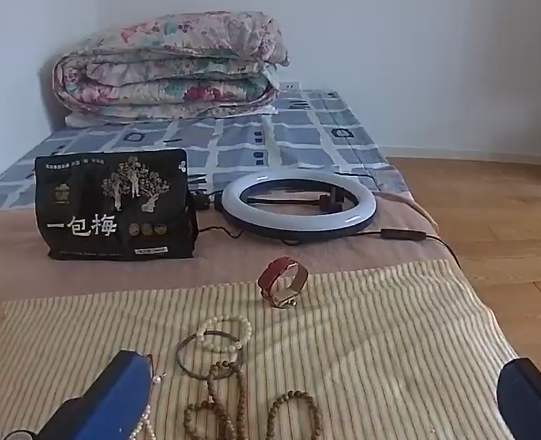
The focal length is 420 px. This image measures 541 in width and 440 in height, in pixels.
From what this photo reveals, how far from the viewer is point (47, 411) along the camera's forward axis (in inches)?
13.26

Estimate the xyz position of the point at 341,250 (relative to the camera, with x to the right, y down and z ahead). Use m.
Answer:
(0.101, 0.043, 0.589)

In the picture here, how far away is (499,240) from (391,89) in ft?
2.742

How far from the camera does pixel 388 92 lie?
1.724 metres

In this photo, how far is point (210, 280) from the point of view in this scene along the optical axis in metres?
0.533

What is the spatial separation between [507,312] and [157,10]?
1.650m

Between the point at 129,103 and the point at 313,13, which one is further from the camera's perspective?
the point at 313,13

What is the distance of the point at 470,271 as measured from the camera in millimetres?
1090

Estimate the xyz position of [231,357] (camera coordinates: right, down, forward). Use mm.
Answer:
(-42, 138, 409)

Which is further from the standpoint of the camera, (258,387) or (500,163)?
(500,163)

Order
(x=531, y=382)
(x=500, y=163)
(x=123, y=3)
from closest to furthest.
(x=531, y=382) → (x=123, y=3) → (x=500, y=163)

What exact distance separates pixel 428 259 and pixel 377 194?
211 millimetres

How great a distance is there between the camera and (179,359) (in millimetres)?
403

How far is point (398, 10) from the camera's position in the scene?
5.083 ft

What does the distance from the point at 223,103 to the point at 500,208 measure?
1079 millimetres

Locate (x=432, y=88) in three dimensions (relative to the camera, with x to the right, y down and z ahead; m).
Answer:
(0.711, -0.596, 1.710)

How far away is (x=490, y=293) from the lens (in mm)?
994

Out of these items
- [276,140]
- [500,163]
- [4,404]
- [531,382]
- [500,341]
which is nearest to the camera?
[531,382]

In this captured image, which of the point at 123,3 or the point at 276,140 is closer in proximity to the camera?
the point at 276,140

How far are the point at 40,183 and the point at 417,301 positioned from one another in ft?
1.761

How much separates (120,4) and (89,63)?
0.550 meters

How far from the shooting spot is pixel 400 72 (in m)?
1.681

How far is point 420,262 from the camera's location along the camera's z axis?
537 mm
